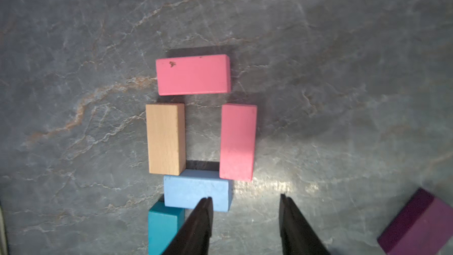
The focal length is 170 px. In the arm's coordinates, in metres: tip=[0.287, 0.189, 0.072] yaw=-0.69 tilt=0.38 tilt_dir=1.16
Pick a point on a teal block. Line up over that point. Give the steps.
Teal block: pixel (161, 230)
Where the gripper would land: (251, 170)
Gap right in the image ≈ -0.085 m
Gap up in the image ≈ -0.060 m
Image right, in the arm's axes = (cos(yaw), sin(yaw)) = (cos(-0.69), sin(-0.69)) = (0.771, -0.637)
Image up, in the arm's axes = (-sin(yaw), cos(yaw)) = (0.637, 0.771)
Move = gap right × image right + gap up × image up = -0.085 × (0.771, -0.637) + (-0.060) × (0.637, 0.771) = (-0.104, 0.008) m
New position = tip + move = (0.287, 0.189) + (-0.104, 0.008) = (0.183, 0.197) m
Distance to move = √((-0.104)² + 0.008²) = 0.104 m
Lined up already (within 0.02 m)? 0.104 ≥ 0.02, so no
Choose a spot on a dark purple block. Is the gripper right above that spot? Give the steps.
Dark purple block: pixel (421, 230)
Where the gripper would land: (251, 170)
Gap right in the image ≈ 0.135 m
Gap up in the image ≈ -0.040 m
Image right, in the arm's axes = (cos(yaw), sin(yaw)) = (cos(-0.69), sin(-0.69)) = (0.771, -0.637)
Image up, in the arm's axes = (-sin(yaw), cos(yaw)) = (0.637, 0.771)
Move = gap right × image right + gap up × image up = 0.135 × (0.771, -0.637) + (-0.040) × (0.637, 0.771) = (0.079, -0.117) m
New position = tip + move = (0.287, 0.189) + (0.079, -0.117) = (0.366, 0.072) m
Distance to move = √(0.079² + (-0.117)²) = 0.141 m
Lined up (within 0.02 m)? 0.141 ≥ 0.02, so no
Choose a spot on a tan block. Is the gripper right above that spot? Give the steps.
Tan block: pixel (165, 138)
Where the gripper would land: (251, 170)
Gap right in the image ≈ -0.076 m
Gap up in the image ≈ 0.023 m
Image right, in the arm's axes = (cos(yaw), sin(yaw)) = (cos(-0.69), sin(-0.69)) = (0.771, -0.637)
Image up, in the arm's axes = (-sin(yaw), cos(yaw)) = (0.637, 0.771)
Move = gap right × image right + gap up × image up = -0.076 × (0.771, -0.637) + 0.023 × (0.637, 0.771) = (-0.044, 0.066) m
New position = tip + move = (0.287, 0.189) + (-0.044, 0.066) = (0.243, 0.255) m
Distance to move = √((-0.044)² + 0.066²) = 0.079 m
Lined up (within 0.02 m)? 0.079 ≥ 0.02, so no
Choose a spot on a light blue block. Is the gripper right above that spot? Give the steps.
Light blue block: pixel (195, 190)
Where the gripper would land: (251, 170)
Gap right in the image ≈ -0.050 m
Gap up in the image ≈ -0.020 m
Image right, in the arm's axes = (cos(yaw), sin(yaw)) = (cos(-0.69), sin(-0.69)) = (0.771, -0.637)
Image up, in the arm's axes = (-sin(yaw), cos(yaw)) = (0.637, 0.771)
Move = gap right × image right + gap up × image up = -0.050 × (0.771, -0.637) + (-0.020) × (0.637, 0.771) = (-0.051, 0.016) m
New position = tip + move = (0.287, 0.189) + (-0.051, 0.016) = (0.236, 0.205) m
Distance to move = √((-0.051)² + 0.016²) = 0.053 m
Lined up (within 0.02 m)? 0.053 ≥ 0.02, so no
